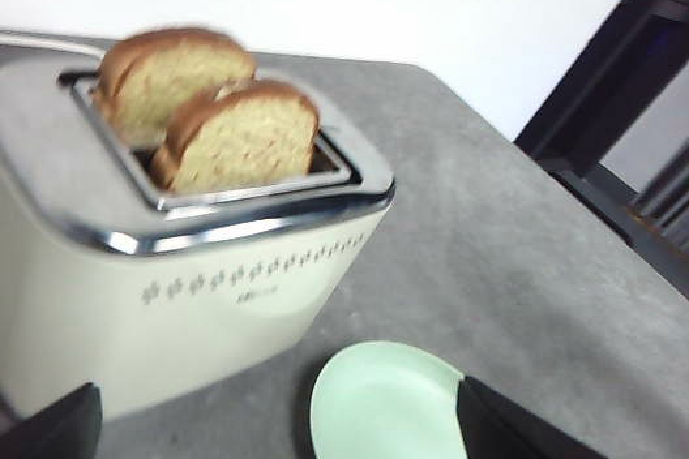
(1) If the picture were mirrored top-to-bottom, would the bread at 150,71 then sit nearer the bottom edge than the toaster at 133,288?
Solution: yes
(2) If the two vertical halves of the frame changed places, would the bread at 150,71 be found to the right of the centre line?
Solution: yes
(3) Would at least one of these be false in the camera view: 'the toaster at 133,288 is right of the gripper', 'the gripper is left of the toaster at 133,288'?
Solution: yes
